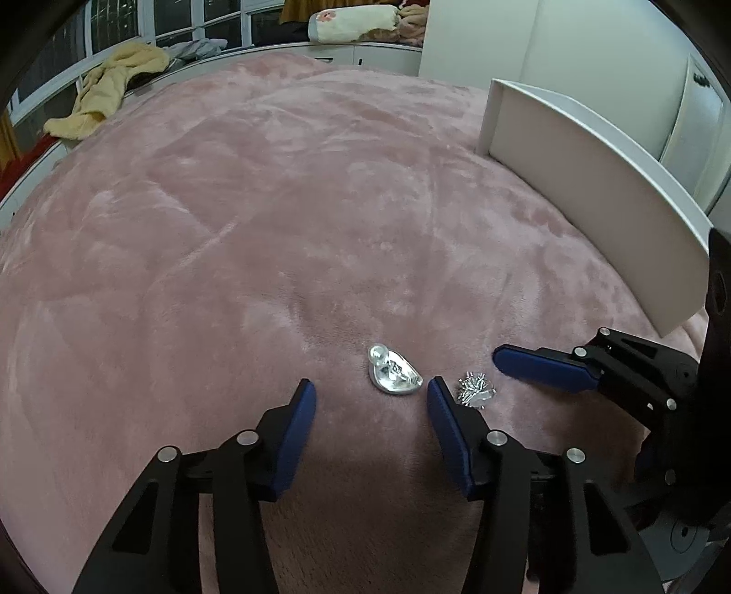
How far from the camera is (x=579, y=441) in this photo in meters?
0.108

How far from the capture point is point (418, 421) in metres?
0.114

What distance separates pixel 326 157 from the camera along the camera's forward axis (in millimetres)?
202

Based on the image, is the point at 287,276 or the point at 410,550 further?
the point at 287,276

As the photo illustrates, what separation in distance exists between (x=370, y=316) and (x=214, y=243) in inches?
4.06

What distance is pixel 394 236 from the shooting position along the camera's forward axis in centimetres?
16.3

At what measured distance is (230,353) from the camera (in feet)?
0.376

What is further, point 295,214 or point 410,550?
point 295,214

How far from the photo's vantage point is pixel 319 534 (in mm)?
84

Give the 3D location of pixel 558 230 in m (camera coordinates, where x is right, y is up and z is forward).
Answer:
(0.162, 0.071, 0.191)

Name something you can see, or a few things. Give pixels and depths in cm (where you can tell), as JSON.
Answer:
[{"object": "yellow garment", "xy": [105, 92]}, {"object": "pillow", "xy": [360, 20]}, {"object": "white bin", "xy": [594, 182]}, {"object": "pink plush blanket", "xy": [273, 205], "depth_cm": 16.6}]

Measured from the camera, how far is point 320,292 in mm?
138

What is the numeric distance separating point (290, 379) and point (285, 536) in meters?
0.068

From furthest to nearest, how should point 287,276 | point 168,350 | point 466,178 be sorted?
point 466,178 > point 287,276 > point 168,350

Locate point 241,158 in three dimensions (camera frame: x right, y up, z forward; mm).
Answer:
(-104, 129, 188)

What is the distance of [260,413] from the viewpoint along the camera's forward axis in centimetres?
10.5

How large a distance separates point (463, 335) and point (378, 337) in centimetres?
4.4

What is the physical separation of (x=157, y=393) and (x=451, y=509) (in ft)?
0.457
